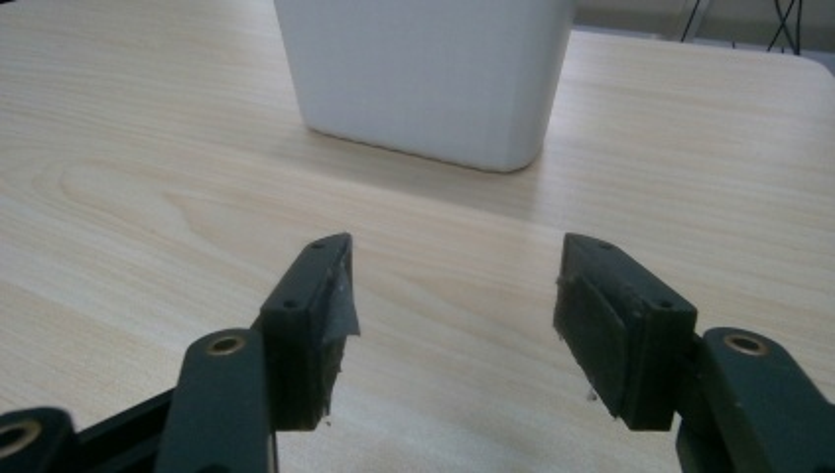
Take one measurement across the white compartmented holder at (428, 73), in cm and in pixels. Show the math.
True span ≈ 14.1 cm
Opposite edges: (294, 85), (556, 85)
Span in pixels = 556 − 294 = 262 px
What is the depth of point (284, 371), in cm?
7.1
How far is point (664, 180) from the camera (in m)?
0.218
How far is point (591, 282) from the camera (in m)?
0.085
